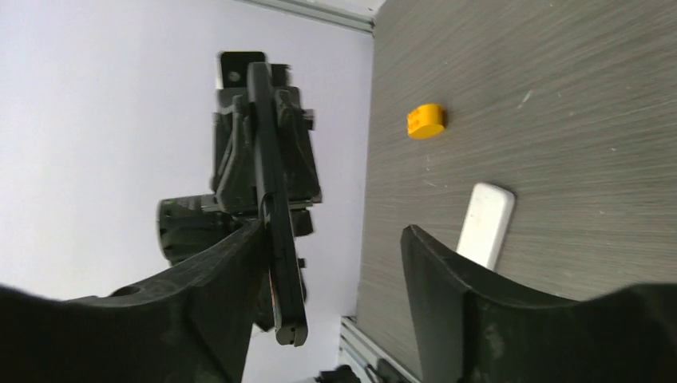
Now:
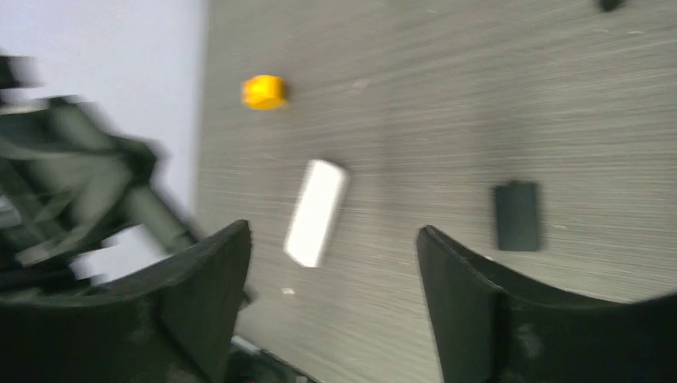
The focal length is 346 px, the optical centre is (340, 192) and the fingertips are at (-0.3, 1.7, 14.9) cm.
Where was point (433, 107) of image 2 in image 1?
[624, 108]
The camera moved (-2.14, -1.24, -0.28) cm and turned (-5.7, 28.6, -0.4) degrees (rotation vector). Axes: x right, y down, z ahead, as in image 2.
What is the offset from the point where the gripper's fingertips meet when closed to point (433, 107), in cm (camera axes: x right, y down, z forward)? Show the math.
In image 1: (624, 108)
Lens distortion: small, but there's too little parallax to triangulate reliably
Depth: about 34.9 cm
Right of the camera = (x - centre x) * depth / focal length = (433 - 340) * 34.9 / 346 = 9.4 cm
Down from the camera = (y - centre y) * depth / focal length = (107 - 192) * 34.9 / 346 = -8.6 cm
Offset = (right, down, depth) - fingertips = (9.4, -8.6, 34.9) - (-0.3, 1.7, 14.9) = (9.7, -10.3, 20.0) cm
Between the fingers? no
